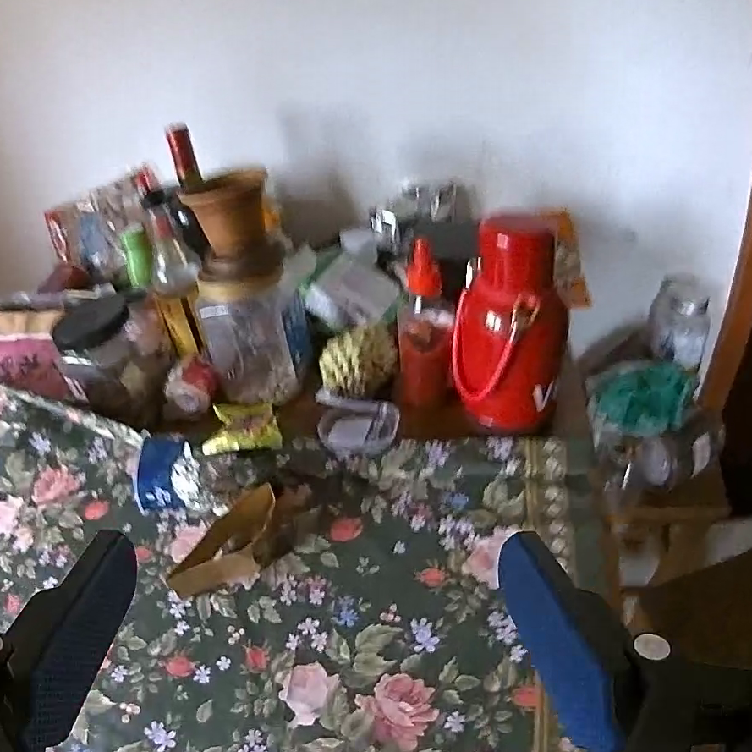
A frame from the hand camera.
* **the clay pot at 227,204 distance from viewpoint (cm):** 44.6
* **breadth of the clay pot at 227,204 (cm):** 6.6
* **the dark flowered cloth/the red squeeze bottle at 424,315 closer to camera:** dark flowered cloth
